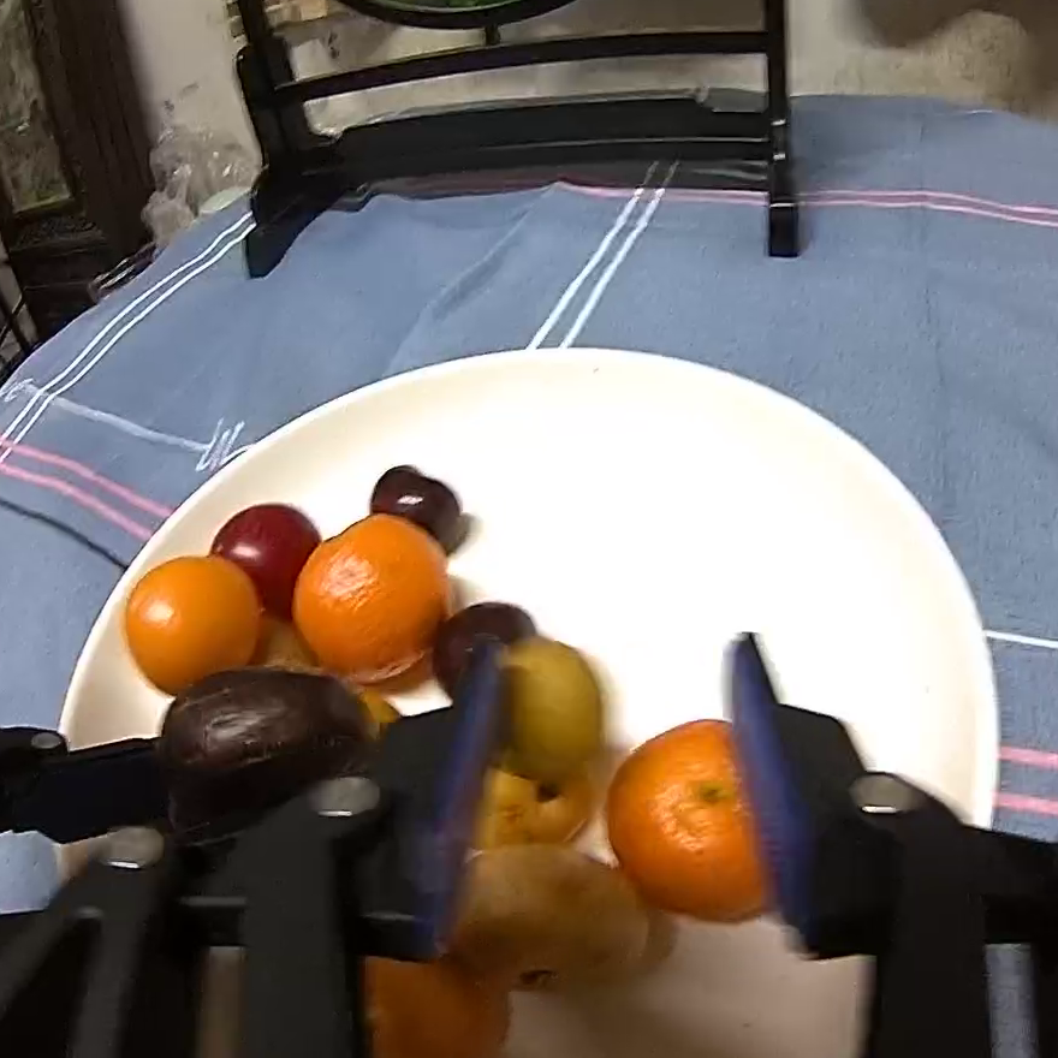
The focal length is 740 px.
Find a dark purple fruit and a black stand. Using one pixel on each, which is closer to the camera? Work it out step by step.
Dark purple fruit: pixel (495, 614), depth ≈ 18.7 cm
Black stand: pixel (309, 168), depth ≈ 46.6 cm
Depths: 18.7 < 46.6
Closer: dark purple fruit
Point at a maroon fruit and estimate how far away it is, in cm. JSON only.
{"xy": [268, 538], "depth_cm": 20.1}
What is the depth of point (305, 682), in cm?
11.7
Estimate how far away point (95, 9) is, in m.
0.96
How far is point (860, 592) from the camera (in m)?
0.19
